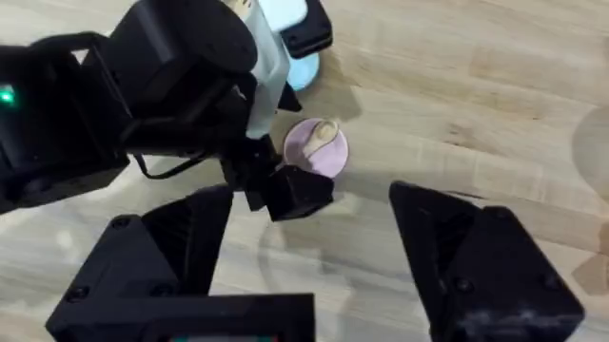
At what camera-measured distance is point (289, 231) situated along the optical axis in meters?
0.435

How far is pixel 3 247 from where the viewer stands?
17.25 inches

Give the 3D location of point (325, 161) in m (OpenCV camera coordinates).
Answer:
(0.021, -0.007, 0.429)

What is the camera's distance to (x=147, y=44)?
166 mm

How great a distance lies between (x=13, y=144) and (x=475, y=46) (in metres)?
0.472

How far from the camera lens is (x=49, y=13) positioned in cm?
45.4

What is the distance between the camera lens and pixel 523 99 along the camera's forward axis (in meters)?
0.439

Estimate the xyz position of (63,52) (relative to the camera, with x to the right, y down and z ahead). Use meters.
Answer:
(-0.138, -0.064, 0.195)

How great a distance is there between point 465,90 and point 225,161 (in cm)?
31.4

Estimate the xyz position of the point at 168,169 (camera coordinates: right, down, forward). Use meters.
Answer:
(-0.177, 0.004, 0.441)

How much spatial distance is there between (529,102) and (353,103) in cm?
22.2

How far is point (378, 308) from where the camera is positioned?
0.428 m

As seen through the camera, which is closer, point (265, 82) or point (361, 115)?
point (265, 82)

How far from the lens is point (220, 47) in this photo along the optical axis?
18.7cm

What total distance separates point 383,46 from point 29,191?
1.298 ft

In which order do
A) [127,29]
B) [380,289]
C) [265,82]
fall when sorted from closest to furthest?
1. [127,29]
2. [265,82]
3. [380,289]

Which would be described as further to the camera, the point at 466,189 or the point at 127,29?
the point at 466,189

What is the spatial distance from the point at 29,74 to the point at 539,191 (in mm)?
507

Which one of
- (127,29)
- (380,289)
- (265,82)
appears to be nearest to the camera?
(127,29)

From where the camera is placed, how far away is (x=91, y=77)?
0.194 m

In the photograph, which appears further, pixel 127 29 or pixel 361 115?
pixel 361 115

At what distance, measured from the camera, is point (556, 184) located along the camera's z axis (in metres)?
0.433

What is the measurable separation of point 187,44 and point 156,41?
14 mm
